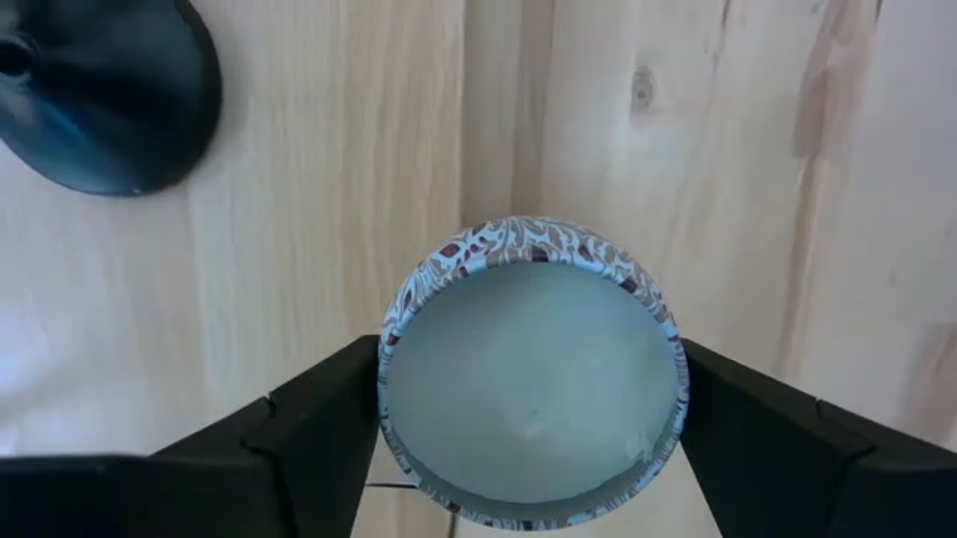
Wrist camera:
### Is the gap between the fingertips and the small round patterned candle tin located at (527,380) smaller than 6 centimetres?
yes

